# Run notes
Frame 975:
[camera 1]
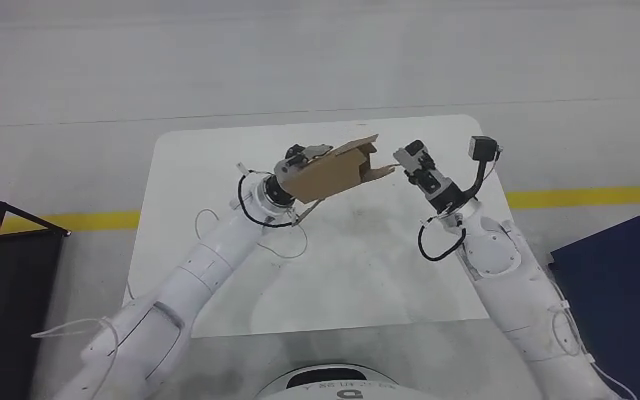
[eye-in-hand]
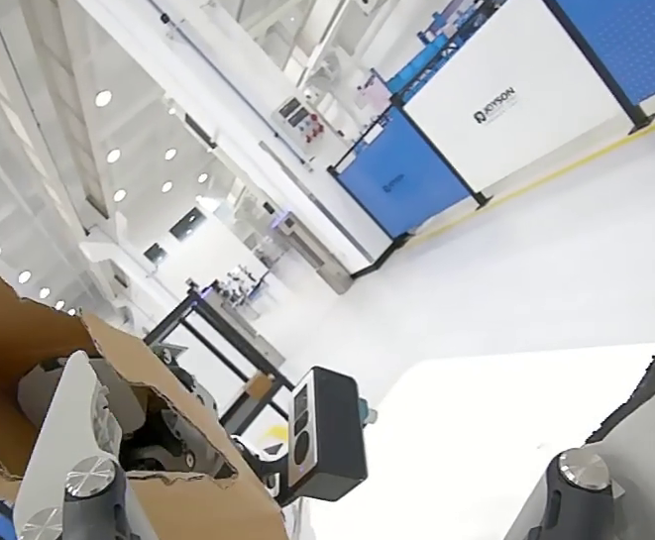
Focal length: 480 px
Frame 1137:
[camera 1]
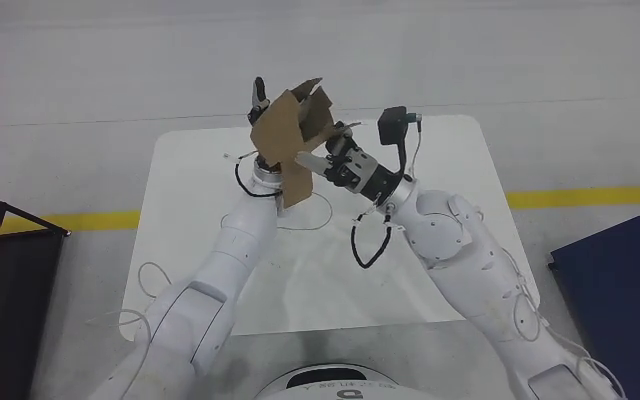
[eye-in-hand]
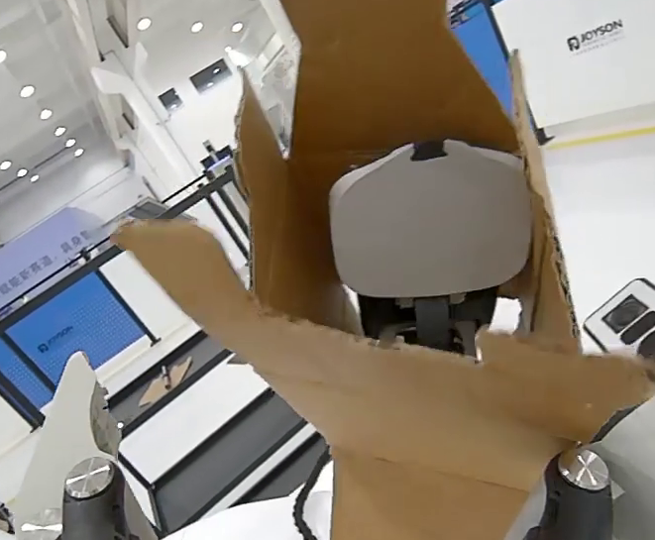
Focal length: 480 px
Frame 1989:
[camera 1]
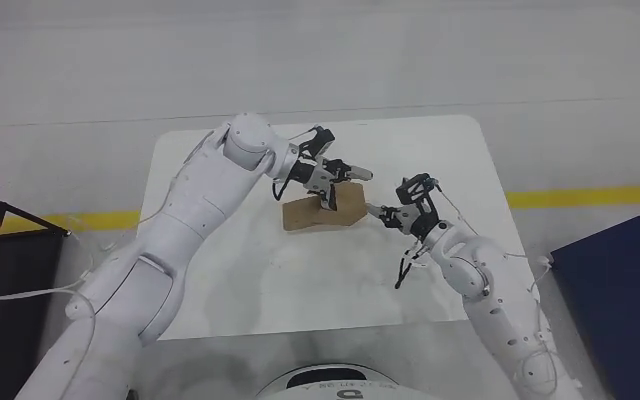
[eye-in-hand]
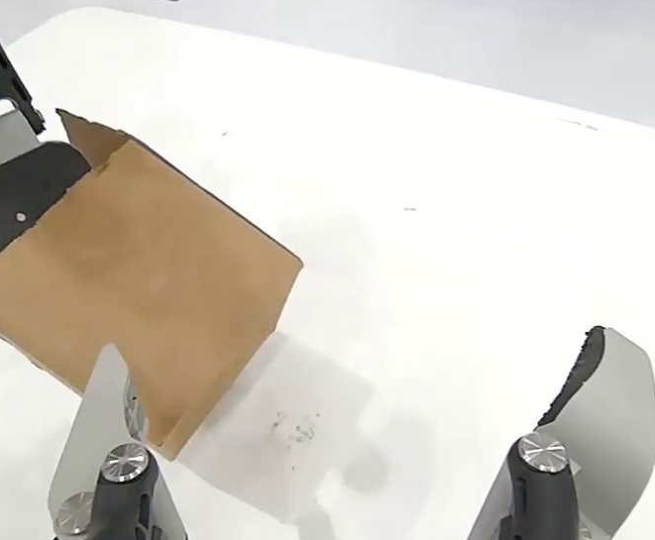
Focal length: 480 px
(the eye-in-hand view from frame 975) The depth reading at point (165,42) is 13 feet.
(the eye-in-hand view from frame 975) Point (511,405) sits 2 feet from the camera.
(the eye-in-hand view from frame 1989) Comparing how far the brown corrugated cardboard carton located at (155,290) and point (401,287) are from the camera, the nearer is the brown corrugated cardboard carton located at (155,290).
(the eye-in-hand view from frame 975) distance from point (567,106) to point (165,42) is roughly 10 feet
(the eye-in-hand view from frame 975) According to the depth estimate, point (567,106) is 10 feet from the camera.
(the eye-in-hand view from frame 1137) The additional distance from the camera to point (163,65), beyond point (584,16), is 10 feet.
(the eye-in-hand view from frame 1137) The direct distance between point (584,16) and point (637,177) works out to 4 feet.
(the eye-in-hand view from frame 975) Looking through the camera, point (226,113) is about 14 feet away.
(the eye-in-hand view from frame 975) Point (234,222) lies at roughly 21 feet from the camera.
